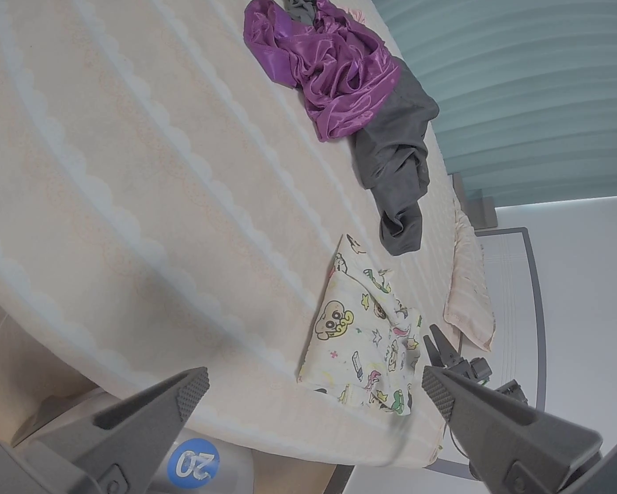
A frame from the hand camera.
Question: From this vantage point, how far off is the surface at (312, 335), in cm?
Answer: 24.9 cm

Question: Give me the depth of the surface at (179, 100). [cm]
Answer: 16.4 cm

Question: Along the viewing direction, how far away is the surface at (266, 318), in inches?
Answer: 8.2 in

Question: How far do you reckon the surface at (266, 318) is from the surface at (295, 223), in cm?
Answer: 10.6 cm

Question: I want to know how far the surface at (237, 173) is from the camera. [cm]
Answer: 20.3 cm

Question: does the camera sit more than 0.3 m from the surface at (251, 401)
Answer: no

